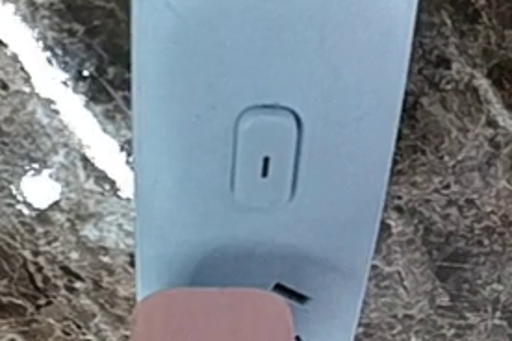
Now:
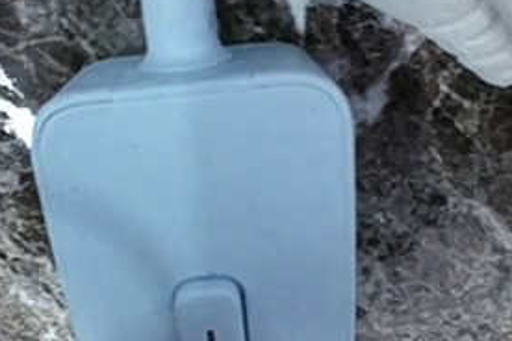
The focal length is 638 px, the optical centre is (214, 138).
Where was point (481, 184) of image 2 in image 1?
[483, 55]
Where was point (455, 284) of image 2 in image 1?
[449, 151]
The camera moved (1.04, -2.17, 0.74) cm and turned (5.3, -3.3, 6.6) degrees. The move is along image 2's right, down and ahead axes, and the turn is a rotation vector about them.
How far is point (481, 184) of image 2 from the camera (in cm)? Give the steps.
Same point in image 1: (483, 55)
Lens distortion: too large to triangulate
Estimated depth ≈ 11.6 cm
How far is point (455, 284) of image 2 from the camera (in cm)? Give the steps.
Same point in image 1: (449, 151)
Lens distortion: too large to triangulate
Estimated depth ≈ 12.4 cm
